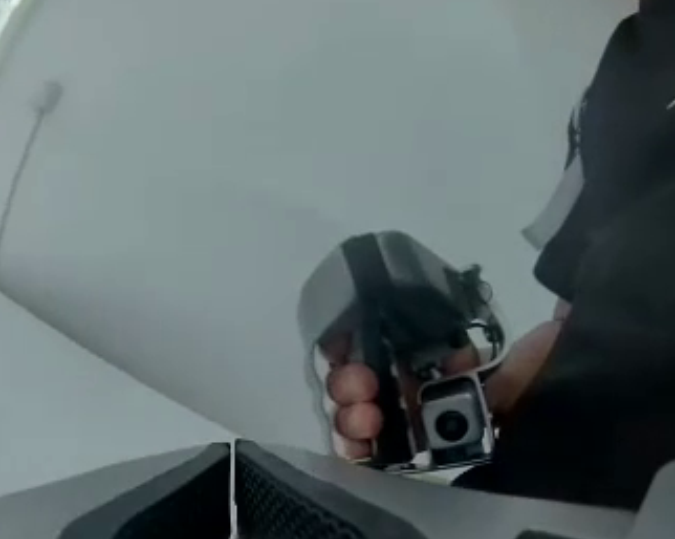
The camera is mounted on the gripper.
As the crow flies, the surface at (x=11, y=315) to the surface at (x=28, y=451) is 40 centimetres.
Along the camera's viewing axis, the surface at (x=68, y=55) is 57 centimetres out.
The camera sees the surface at (x=84, y=114) at a depth of 57 centimetres.
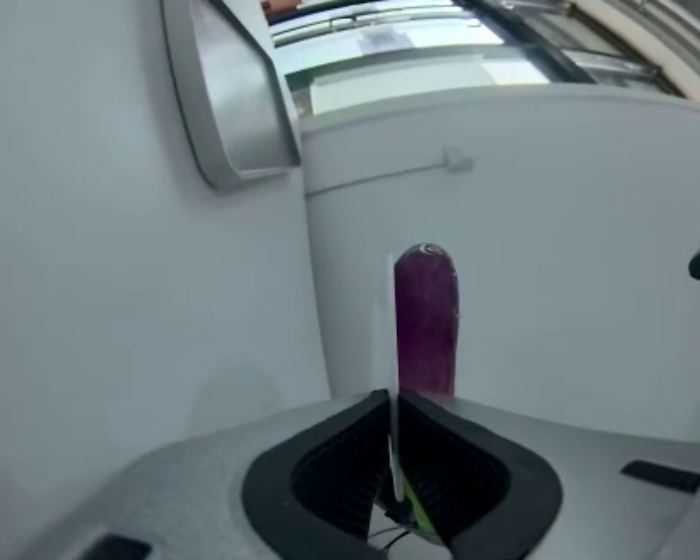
As the crow flies, the surface at (x=273, y=78) to the surface at (x=355, y=302) is 57 centimetres.
Along the camera's viewing axis, the surface at (x=355, y=302) is 69 centimetres out.
The camera sees the surface at (x=273, y=78) at a depth of 45 centimetres.
